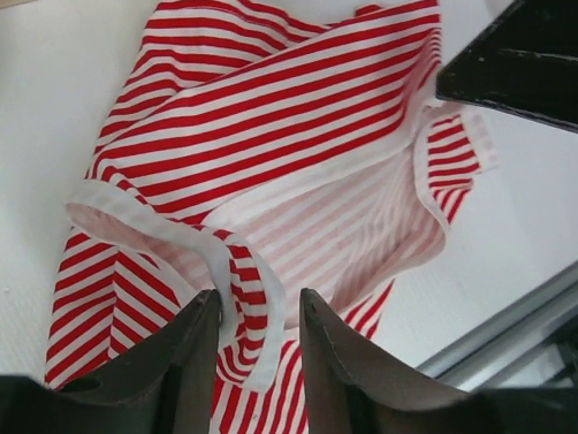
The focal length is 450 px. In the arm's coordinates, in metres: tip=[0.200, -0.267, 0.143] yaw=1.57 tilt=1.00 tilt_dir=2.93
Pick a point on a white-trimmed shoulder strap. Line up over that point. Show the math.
White-trimmed shoulder strap: at (249, 313)
Going straight down, the gripper lands at: (256, 301)
Error right in the image ≈ -0.001 m
Error up in the image ≈ -0.004 m
Image right, in the arm's axes = (cos(yaw), sin(yaw)) = (cos(1.57), sin(1.57)) = (0.001, 1.000)
Image up, in the arm's axes = (-sin(yaw), cos(yaw)) = (-1.000, 0.001)
Move = error right × image right + error up × image up = -0.001 × (0.001, 1.000) + (-0.004) × (-1.000, 0.001) = (0.004, -0.001) m
Target = tip + move = (0.200, -0.267) + (0.004, -0.001) = (0.204, -0.268) m
Length of the move = √(0.004² + (-0.001)²) = 0.004 m
Already lined up (within 0.02 m)? 0.004 < 0.02, so yes
